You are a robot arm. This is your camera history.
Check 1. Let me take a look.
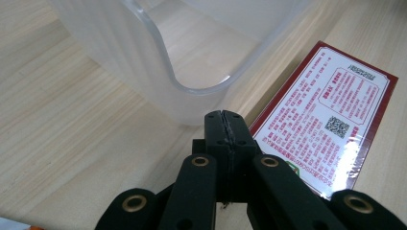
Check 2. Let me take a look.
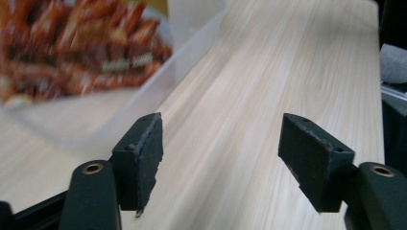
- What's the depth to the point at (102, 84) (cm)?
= 20.1
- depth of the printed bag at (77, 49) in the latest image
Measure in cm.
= 16.1
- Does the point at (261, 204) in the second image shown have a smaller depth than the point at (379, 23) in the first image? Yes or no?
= Yes
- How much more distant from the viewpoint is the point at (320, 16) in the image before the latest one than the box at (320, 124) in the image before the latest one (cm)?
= 9.5
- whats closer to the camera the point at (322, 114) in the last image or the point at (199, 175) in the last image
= point at (199, 175) in the last image
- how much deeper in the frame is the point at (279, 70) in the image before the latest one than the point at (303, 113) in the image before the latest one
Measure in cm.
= 5.0
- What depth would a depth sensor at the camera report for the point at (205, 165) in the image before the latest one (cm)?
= 7.0
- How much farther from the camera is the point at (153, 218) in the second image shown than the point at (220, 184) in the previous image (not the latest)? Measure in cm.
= 7.1
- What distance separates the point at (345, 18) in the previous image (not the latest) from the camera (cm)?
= 21.7
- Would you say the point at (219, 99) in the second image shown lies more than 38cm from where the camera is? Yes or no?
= No
